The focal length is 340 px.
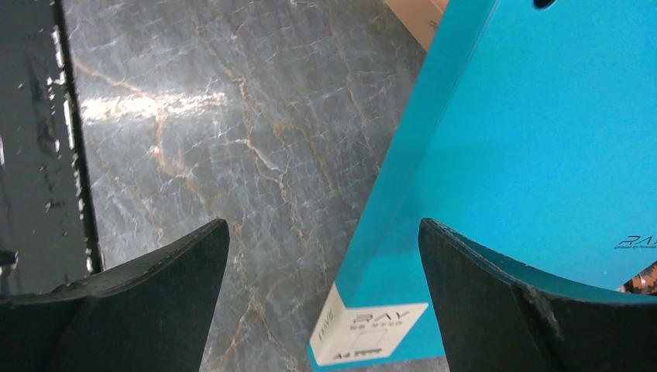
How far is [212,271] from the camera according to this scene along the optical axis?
127 millimetres

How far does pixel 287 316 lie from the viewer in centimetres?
27.0

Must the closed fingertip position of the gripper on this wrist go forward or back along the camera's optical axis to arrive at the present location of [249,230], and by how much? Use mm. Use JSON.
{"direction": "forward", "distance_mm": 112}

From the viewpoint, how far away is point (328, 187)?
28.2cm

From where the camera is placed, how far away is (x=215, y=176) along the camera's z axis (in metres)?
0.254

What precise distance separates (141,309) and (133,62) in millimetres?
219

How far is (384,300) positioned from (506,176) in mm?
93

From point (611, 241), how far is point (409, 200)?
15.9 cm

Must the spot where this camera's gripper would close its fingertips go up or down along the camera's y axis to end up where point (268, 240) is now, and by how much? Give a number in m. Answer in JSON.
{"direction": "down", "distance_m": 0.026}

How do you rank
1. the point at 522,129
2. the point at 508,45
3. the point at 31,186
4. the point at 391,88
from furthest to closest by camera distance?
1. the point at 391,88
2. the point at 31,186
3. the point at 522,129
4. the point at 508,45

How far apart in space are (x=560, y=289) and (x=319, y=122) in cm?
23.0

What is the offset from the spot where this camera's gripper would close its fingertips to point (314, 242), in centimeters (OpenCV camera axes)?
(-0.8, 2.9, 12.8)

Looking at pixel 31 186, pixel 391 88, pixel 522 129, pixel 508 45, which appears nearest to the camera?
pixel 508 45

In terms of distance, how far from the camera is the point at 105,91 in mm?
232

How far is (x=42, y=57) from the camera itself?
0.719ft

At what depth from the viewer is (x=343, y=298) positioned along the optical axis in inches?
7.43

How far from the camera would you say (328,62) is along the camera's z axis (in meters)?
0.284

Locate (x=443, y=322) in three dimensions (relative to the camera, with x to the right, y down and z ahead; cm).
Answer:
(4.2, 4.9, 12.0)

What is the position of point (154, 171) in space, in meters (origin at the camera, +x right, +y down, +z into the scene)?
(-0.125, -0.011, 0.241)

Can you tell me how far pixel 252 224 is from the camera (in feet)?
0.861

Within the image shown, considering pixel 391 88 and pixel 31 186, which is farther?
pixel 391 88

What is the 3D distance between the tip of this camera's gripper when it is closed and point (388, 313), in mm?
86

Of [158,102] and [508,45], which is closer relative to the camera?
[508,45]

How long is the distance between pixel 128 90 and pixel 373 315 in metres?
0.226

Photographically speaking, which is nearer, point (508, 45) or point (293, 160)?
point (508, 45)

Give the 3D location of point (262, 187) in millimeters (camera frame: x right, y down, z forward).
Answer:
(-51, 1, 265)

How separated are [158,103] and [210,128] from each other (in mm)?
40
